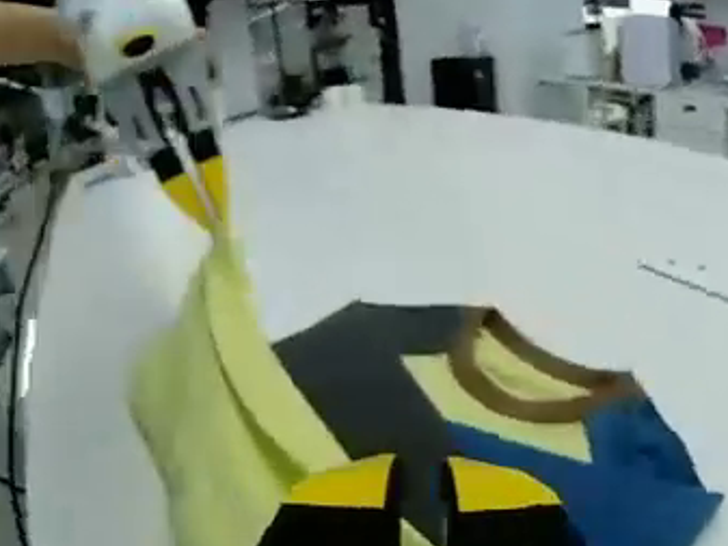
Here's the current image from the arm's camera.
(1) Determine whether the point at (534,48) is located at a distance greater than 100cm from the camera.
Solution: yes
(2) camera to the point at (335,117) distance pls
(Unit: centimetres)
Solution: 145.7cm
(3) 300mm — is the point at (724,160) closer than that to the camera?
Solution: no
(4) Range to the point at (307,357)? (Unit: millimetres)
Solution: 338mm
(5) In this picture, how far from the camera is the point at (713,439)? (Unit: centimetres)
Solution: 20.8cm
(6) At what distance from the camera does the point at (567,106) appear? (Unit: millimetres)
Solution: 2546mm
